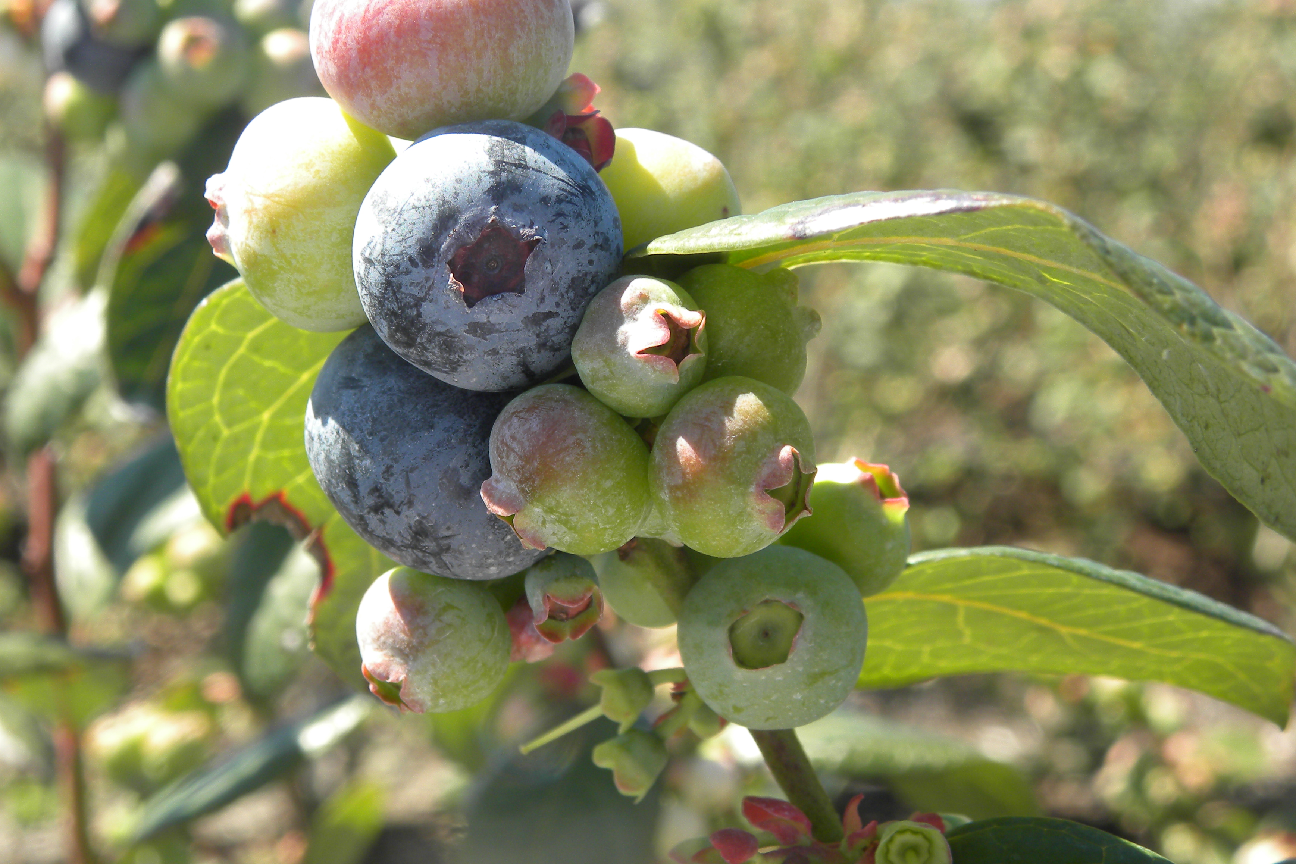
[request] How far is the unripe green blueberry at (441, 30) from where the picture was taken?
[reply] 9 centimeters
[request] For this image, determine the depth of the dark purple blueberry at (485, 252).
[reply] 8 centimeters
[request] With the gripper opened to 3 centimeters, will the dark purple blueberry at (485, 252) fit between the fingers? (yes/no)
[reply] yes
